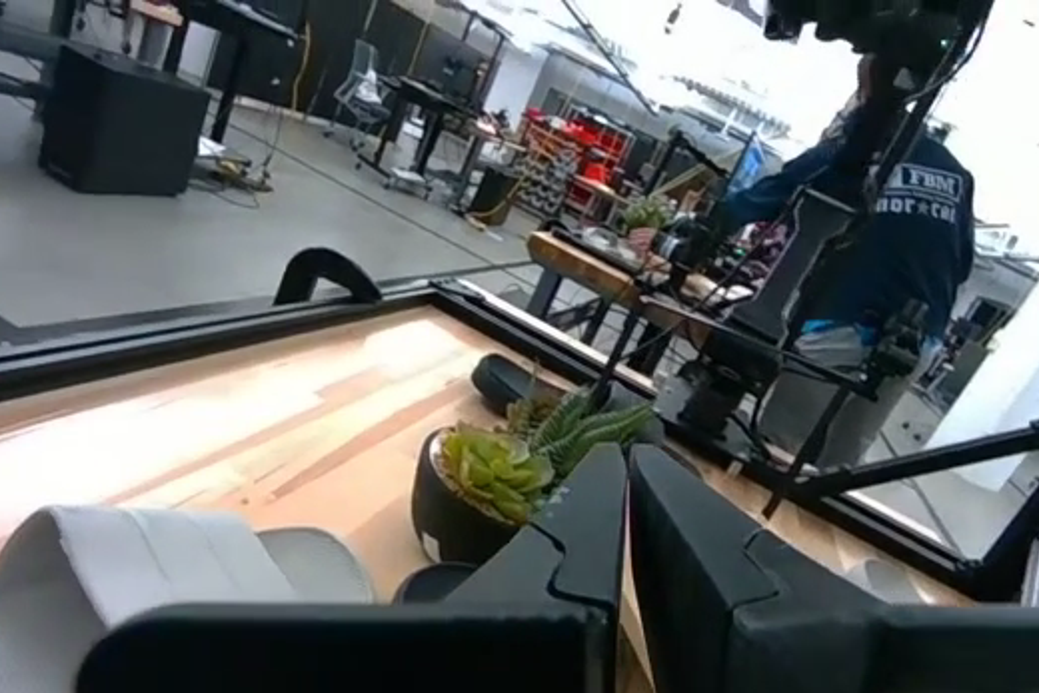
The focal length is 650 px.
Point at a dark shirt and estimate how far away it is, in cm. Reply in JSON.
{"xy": [908, 260], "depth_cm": 81.1}
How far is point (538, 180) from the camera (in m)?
4.966
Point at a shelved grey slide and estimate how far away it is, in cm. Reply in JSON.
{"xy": [96, 566], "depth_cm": 20.5}
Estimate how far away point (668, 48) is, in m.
4.697
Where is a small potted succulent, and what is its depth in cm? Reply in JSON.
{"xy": [490, 476], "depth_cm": 35.0}
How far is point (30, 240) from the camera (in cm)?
239.5
